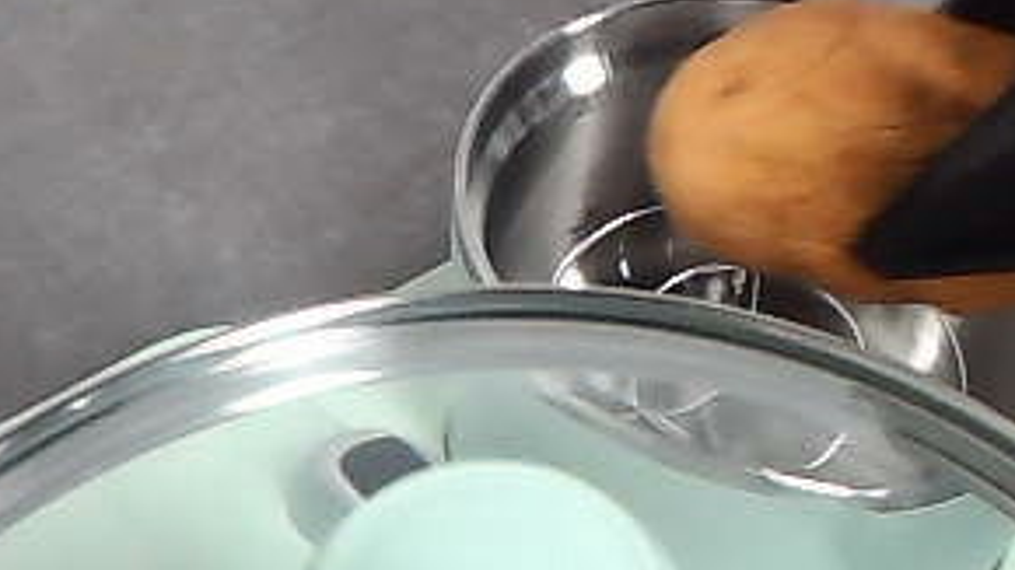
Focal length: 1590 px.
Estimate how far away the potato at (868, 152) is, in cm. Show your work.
Real span: about 6.4 cm
Endpoints: (850, 299), (888, 4)
Apparent span = sqrt((888 - 850)^2 + (299 - 4)^2) = 297 px
Distance = focal length * real span / apparent span = 1590 * 6.4 / 297 = 34.3 cm
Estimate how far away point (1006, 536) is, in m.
0.37
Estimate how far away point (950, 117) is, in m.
0.33
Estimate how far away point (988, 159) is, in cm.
30.3
